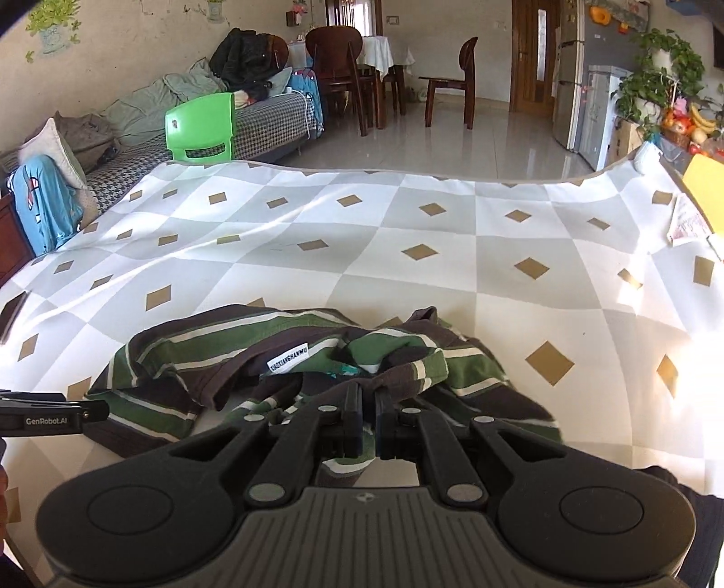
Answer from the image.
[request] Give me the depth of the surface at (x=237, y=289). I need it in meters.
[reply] The depth is 0.416 meters.
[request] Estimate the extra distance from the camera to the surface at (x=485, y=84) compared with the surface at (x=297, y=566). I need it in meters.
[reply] Around 3.353 meters deeper.
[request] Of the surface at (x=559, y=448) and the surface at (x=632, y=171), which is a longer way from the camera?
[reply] The surface at (x=632, y=171) is deeper.
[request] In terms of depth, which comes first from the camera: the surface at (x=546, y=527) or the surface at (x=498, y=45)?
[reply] The surface at (x=546, y=527) is closer.
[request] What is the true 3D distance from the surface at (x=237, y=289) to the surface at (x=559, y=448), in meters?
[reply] Close to 0.414 meters.
